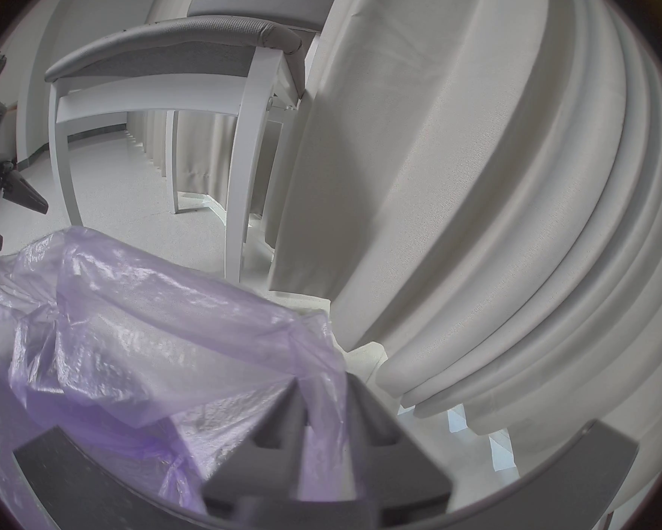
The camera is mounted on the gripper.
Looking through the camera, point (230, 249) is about 24.1 cm away.
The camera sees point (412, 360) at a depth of 27.5 cm.
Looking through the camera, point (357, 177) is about 28.8 cm away.
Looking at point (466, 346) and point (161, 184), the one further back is point (161, 184).
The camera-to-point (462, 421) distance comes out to 33.0 cm.
